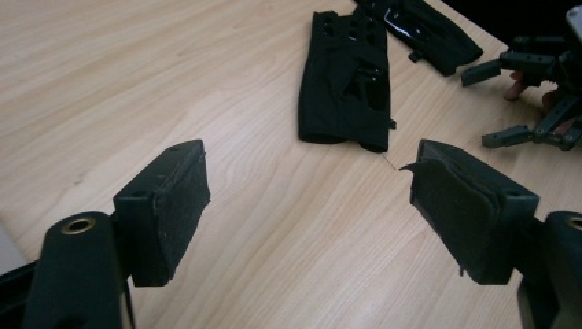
Looking through the camera, point [268, 195] is about 0.258 m away.
The distance separating point [472, 296] and point [221, 37] is roughly 0.355 m.
From the lens, point [142, 137] is about 0.262 m away.
The distance separating point [306, 206] and point [356, 204] is roughly 0.046 m.
The Euclidean distance from point [268, 195] to point [142, 137] measures 0.123 m.
From the camera's viewpoint, the closer of point [221, 37] and point [472, 296] is point [472, 296].
